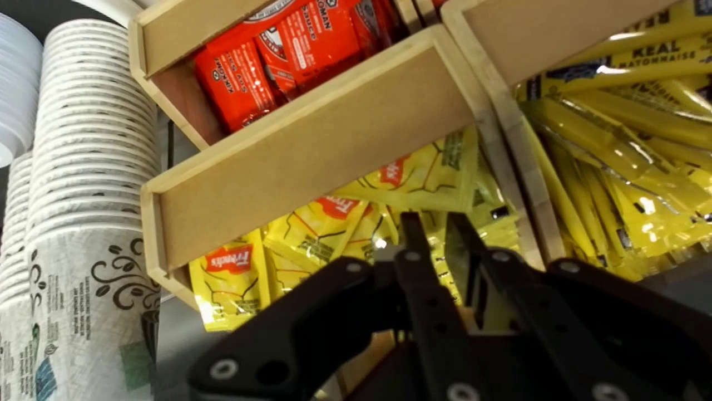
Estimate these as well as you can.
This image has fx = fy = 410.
In camera coordinates, the spot at pixel x=65, y=226 has a depth of 10.6 inches.
In camera coordinates, the spot at pixel x=73, y=135 has a depth of 12.0 inches.
In camera coordinates, the spot at pixel x=596, y=29 has a depth of 5.6 inches.
In camera coordinates, the spot at pixel x=616, y=107 has a depth of 7.3 inches.
